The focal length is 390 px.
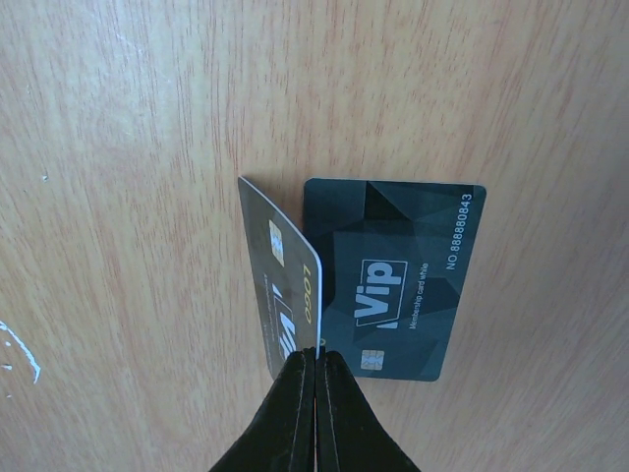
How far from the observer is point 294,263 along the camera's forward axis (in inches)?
3.88

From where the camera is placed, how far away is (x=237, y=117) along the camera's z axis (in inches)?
4.24

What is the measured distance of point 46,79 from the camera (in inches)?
4.18

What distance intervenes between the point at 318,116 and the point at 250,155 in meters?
0.023

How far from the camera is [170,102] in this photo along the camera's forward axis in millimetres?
107

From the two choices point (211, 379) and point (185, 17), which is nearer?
point (185, 17)

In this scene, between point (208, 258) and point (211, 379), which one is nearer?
point (208, 258)

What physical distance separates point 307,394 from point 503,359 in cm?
11.0

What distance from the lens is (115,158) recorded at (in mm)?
117

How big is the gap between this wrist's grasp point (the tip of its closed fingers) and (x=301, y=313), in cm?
1.5

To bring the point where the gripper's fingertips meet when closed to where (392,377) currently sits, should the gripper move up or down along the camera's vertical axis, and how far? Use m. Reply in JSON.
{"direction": "down", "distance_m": 0.024}

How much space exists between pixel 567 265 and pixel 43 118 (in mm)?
168

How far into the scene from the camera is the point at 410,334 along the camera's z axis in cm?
14.4

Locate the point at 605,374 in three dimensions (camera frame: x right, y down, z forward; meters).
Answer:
(0.113, 0.054, 0.147)

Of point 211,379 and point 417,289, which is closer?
point 417,289

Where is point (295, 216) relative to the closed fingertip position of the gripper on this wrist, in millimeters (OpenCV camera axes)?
(-6, -39, 27)

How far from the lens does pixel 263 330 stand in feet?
0.481

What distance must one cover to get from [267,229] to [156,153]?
4.2 cm

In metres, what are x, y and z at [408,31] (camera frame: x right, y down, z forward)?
(0.024, -0.049, 0.094)

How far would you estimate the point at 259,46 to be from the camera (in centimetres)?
9.8

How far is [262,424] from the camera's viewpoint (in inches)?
2.32

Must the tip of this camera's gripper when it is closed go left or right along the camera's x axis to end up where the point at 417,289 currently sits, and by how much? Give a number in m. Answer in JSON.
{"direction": "right", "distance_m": 0.036}

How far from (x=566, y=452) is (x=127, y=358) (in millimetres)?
200

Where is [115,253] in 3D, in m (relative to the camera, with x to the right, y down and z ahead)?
(-0.069, 0.007, 0.135)

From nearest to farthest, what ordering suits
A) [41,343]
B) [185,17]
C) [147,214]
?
[185,17], [147,214], [41,343]

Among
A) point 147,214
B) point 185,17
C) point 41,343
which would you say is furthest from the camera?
point 41,343

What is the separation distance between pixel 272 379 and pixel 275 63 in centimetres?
12.3
